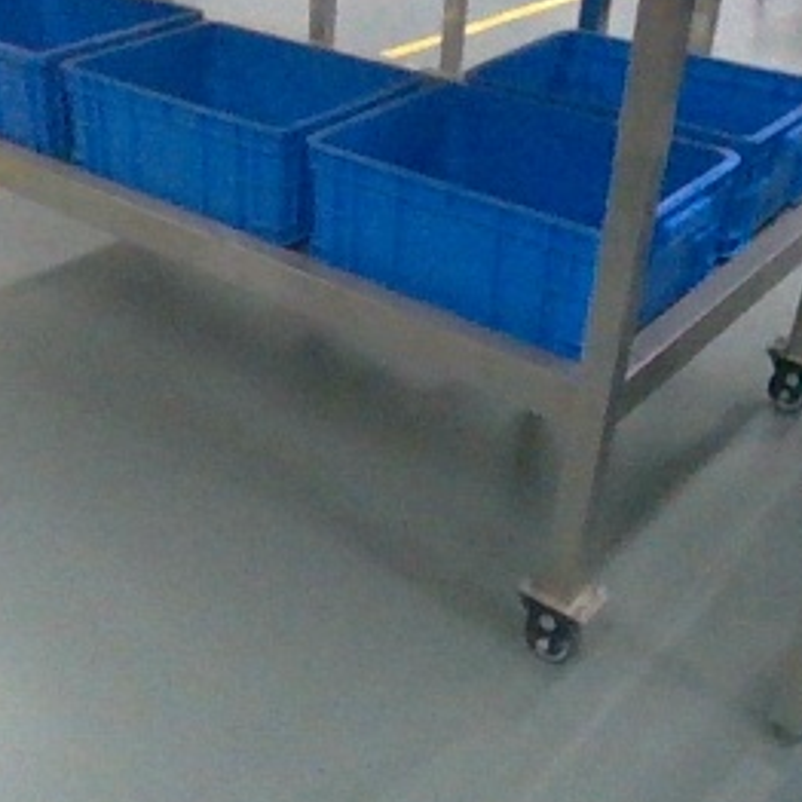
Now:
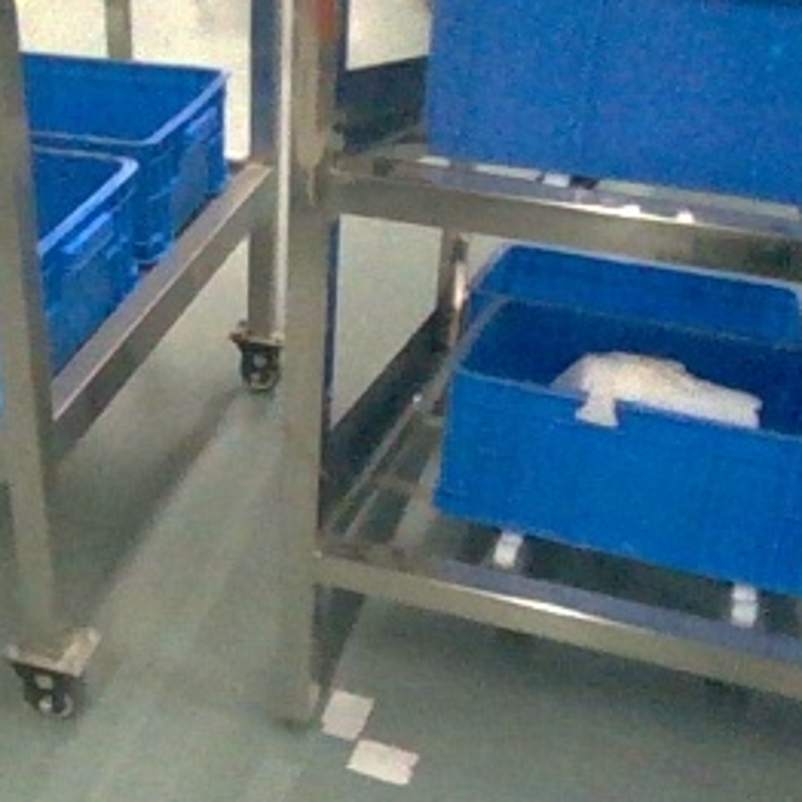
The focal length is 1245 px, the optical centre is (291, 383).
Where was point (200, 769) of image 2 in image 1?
[679, 746]
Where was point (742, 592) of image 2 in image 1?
out of view
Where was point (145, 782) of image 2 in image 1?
[624, 741]
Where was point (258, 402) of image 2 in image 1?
[782, 421]
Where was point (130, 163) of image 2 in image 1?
[733, 156]
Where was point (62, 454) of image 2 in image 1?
[620, 416]
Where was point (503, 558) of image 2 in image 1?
out of view
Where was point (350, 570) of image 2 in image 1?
out of view
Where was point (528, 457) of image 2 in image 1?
out of view
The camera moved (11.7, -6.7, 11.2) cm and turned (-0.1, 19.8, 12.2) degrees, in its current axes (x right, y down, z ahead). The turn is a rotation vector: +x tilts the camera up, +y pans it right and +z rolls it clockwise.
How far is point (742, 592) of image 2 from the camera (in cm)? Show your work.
Same point in image 1: out of view, so can't triangulate
Depth ~ 124.3 cm
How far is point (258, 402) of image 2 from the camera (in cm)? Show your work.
Same point in image 1: (782, 421)
Lens distortion: small
Corrected for the turn = (782, 421) rotated by (0.1, -19.8, -12.2) degrees = (328, 363)
Shift in x = 328 - 258 = 70 px
Pixels from centre = 328 - 291 = 37 px
Depth = (focal length * move right - pixels from centre * move ahead) / shift = (1245 * 11.7 - 37 * 11.2) / 70 = (14566.5 - 414.4) / 70 = 14152.1 / 70 = 202.2 cm
